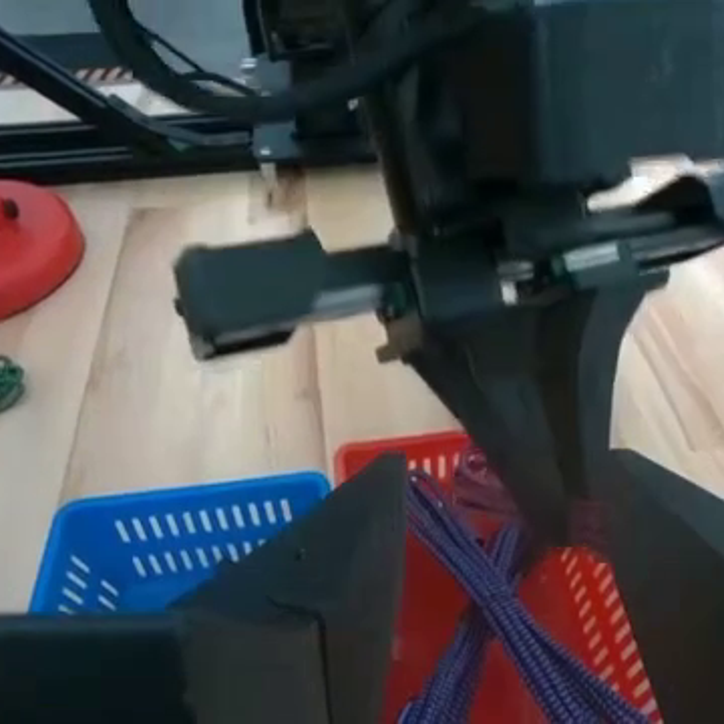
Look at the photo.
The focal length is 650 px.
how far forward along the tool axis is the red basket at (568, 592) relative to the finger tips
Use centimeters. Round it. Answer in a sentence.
Along the tool axis, the red basket at (568, 592) sits beyond the tool tip by 15 centimeters.
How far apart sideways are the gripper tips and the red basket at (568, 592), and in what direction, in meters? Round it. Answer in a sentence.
Relative to the jaws, the side-to-side position of the red basket at (568, 592) is 0.04 meters to the right.
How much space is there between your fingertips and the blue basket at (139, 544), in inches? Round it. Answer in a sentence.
The straight-line distance between the gripper tips and the blue basket at (139, 544) is 9 inches.
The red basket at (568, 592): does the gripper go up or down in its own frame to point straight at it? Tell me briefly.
You'd move down.
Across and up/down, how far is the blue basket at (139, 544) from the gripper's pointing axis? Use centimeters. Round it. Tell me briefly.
Shift 15 centimeters to the left and 12 centimeters down.
